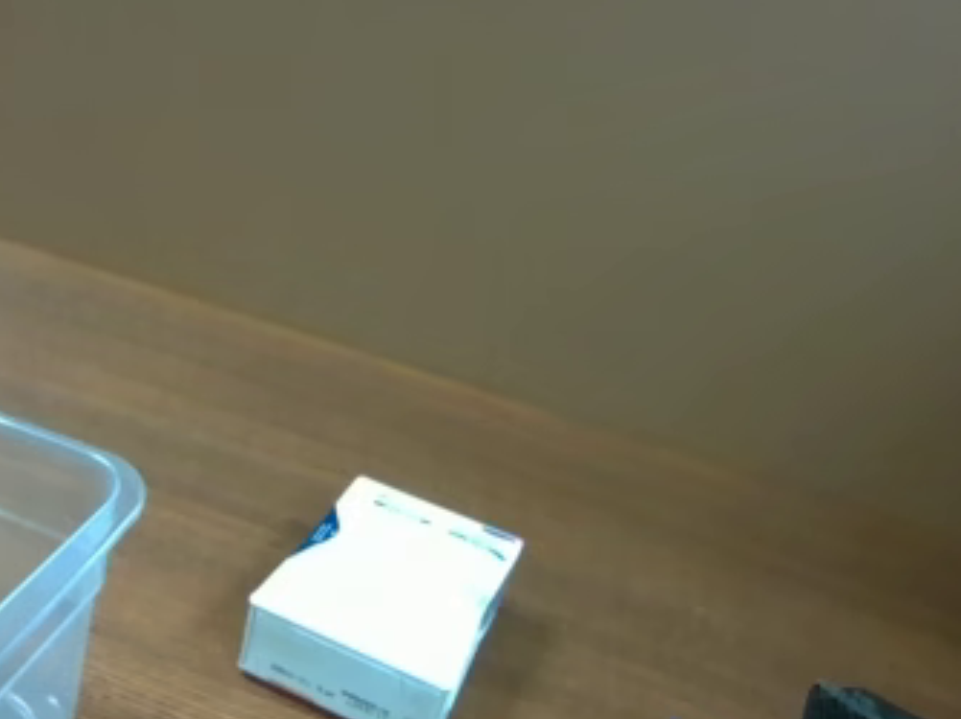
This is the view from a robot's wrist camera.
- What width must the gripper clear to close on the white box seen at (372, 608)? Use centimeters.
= 8.0
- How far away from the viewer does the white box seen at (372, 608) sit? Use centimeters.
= 34.6
